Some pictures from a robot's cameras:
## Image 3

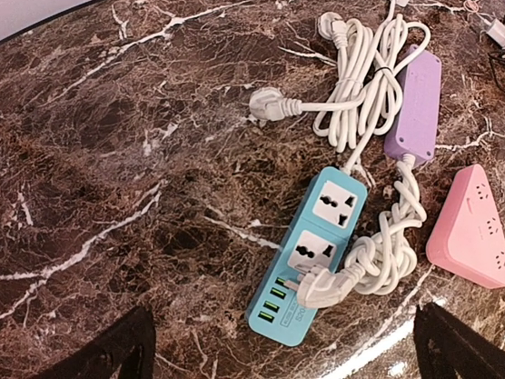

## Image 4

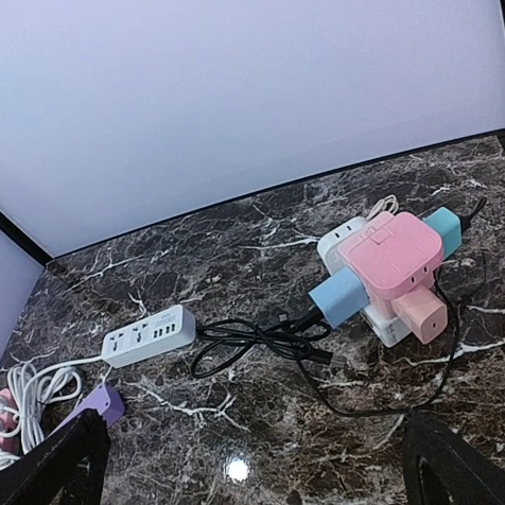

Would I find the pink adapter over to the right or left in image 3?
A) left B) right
B
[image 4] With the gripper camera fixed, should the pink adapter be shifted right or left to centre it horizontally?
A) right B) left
B
